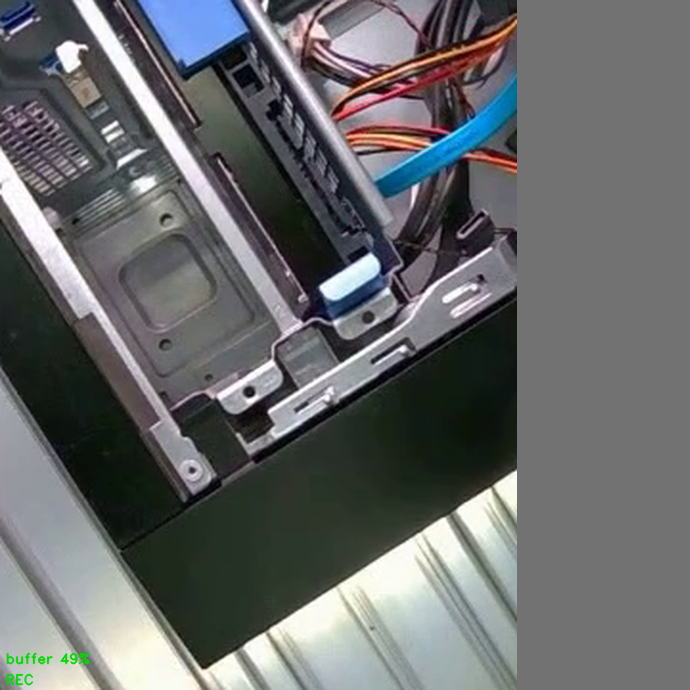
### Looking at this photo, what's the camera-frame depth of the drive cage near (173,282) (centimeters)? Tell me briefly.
It's 35.7 centimetres away.

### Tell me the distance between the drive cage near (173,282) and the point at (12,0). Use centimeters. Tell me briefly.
Around 16.6 centimetres.

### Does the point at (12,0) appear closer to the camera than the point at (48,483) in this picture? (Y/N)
Y

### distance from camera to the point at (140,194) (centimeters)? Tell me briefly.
It's 35.7 centimetres away.

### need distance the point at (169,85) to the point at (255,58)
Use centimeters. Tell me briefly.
My estimate is 2.5 centimetres.

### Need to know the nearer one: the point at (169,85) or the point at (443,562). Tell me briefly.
The point at (169,85) is closer.

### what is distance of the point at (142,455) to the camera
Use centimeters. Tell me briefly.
About 18.3 centimetres.

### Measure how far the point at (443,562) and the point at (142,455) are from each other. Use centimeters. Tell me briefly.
Approximately 22.4 centimetres.

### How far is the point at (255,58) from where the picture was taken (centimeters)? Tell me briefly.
Maybe 20.9 centimetres.

